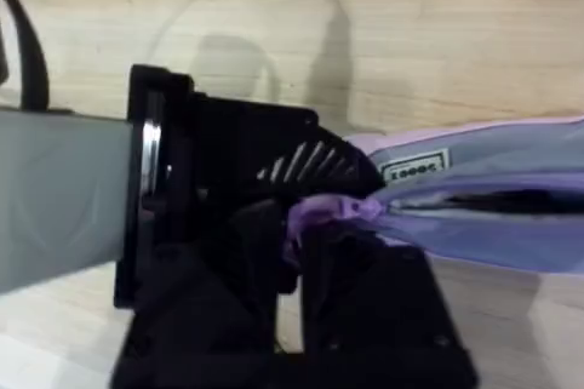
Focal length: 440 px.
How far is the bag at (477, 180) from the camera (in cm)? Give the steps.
Actual size ~ 7.5 cm
Opposite edges: (477, 125), (477, 262)
Size in the image = 262 - 125 = 137 px
Depth = focal length * actual size / size in the image = 440 * 7.5 / 137 = 24.1 cm
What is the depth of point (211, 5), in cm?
34.5
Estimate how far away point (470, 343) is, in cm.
26.6
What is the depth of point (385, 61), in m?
0.293
